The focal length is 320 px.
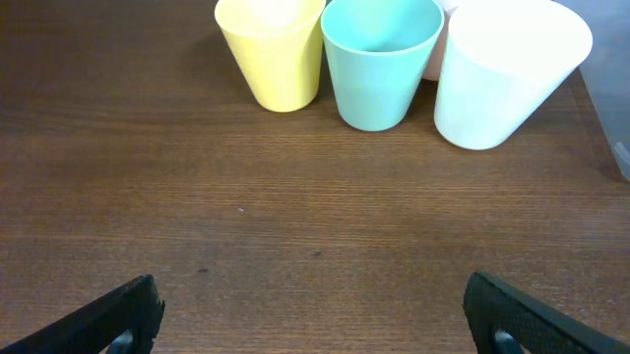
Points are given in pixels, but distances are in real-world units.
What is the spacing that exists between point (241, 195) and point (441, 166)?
151mm

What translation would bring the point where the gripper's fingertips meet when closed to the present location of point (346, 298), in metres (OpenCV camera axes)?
(0.019, 0.041, 0.101)

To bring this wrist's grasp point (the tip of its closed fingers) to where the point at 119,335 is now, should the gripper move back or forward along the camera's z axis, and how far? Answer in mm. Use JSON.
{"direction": "back", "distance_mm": 19}

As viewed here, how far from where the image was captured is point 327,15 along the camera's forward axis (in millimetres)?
212

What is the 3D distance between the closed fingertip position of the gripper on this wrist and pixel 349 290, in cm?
11.2

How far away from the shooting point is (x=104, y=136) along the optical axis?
0.284 metres

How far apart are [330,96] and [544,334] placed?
0.814 ft

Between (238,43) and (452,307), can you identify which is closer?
(452,307)

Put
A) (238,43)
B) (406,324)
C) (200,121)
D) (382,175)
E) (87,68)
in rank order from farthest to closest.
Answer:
(87,68) > (200,121) > (382,175) > (238,43) > (406,324)

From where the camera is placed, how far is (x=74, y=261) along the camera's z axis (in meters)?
0.223

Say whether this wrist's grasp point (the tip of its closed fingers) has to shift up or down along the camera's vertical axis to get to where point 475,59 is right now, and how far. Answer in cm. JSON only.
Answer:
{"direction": "up", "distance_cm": 9.9}

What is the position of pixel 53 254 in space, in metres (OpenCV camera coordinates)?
(-0.189, 0.055, 0.227)

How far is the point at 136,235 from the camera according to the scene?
0.755ft

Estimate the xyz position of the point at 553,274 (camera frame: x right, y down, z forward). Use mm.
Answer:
(145, 59, 194)

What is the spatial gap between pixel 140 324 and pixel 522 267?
20.9 cm

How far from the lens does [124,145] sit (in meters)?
0.276

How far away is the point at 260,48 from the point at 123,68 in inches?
8.09

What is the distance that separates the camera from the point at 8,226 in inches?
9.53

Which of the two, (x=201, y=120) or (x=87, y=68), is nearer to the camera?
(x=201, y=120)

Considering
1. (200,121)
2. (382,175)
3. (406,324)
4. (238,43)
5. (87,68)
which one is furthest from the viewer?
(87,68)

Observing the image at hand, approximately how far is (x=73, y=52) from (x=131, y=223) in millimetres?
251

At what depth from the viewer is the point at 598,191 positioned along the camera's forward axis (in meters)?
0.219

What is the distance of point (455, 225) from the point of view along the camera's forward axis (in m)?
0.215

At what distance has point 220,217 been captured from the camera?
0.232 m

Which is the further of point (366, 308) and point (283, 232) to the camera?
point (283, 232)

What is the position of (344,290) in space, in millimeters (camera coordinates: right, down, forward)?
(17, 70, 199)

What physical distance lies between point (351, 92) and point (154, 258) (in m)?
0.179
